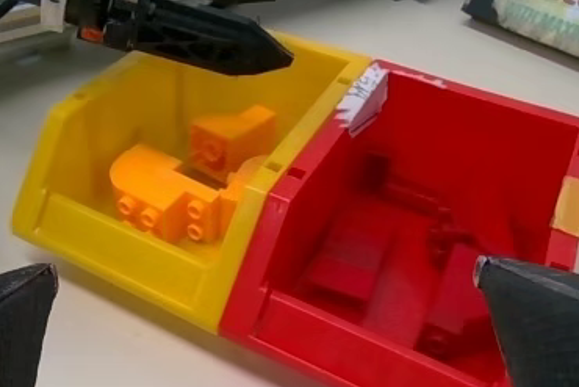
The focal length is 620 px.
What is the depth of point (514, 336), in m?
0.093
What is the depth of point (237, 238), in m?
0.254
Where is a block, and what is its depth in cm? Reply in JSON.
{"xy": [235, 137], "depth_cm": 34.8}
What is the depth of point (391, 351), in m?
0.231
